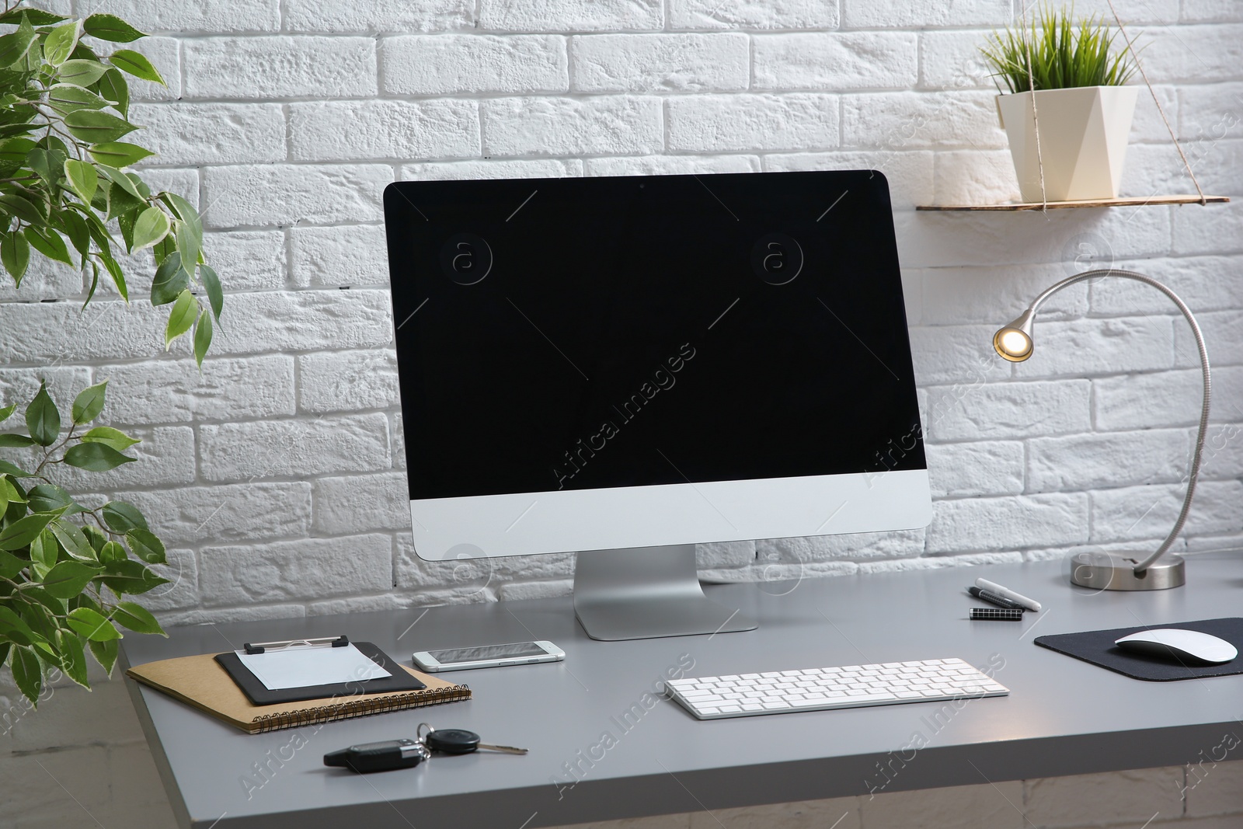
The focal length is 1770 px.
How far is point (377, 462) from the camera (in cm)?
187.4
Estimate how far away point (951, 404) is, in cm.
201.7
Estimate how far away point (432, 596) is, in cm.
189.6
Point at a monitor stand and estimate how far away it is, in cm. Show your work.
Location: (648, 596)
Endpoints: (575, 583), (756, 624)
Size in the image = √((756 − 575)² + (624 − 583)²) = 186 px
Physical size ≈ 18.4 cm
Depth = focal length × physical size / size in the image = 1770 × 18.4 / 186 = 175.1 cm
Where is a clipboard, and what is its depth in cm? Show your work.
Location: (317, 691)
Endpoints: (215, 659), (426, 686)
Size in the image = √((426 − 215)² + (686 − 659)²) = 213 px
Physical size ≈ 18.0 cm
Depth = focal length × physical size / size in the image = 1770 × 18.0 / 213 = 149.6 cm
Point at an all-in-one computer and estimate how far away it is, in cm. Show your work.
Location: (652, 375)
Endpoints: (399, 368), (913, 383)
Size in the image = √((913 − 399)² + (383 − 368)²) = 514 px
Physical size ≈ 49.6 cm
Depth = focal length × physical size / size in the image = 1770 × 49.6 / 514 = 170.8 cm
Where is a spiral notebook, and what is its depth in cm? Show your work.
Location: (277, 716)
Endpoints: (126, 673), (466, 698)
Size in the image = √((466 − 126)² + (698 − 673)²) = 341 px
Physical size ≈ 28.6 cm
Depth = focal length × physical size / size in the image = 1770 × 28.6 / 341 = 148.5 cm
